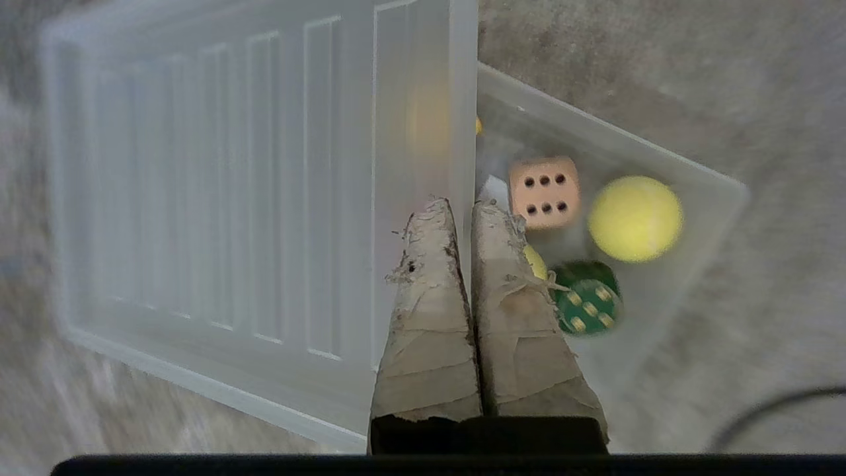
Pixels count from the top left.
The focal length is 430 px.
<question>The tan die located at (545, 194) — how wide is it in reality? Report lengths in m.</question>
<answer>0.052 meters</answer>
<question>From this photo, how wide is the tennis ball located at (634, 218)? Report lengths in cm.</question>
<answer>6.8 centimeters</answer>
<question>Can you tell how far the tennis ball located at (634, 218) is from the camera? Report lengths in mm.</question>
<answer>318 millimeters</answer>
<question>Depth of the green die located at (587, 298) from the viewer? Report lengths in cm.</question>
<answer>34.1 centimeters</answer>
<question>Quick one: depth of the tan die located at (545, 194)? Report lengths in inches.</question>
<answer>12.8 inches</answer>
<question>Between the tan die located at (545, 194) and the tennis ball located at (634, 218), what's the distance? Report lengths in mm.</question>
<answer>68 millimeters</answer>
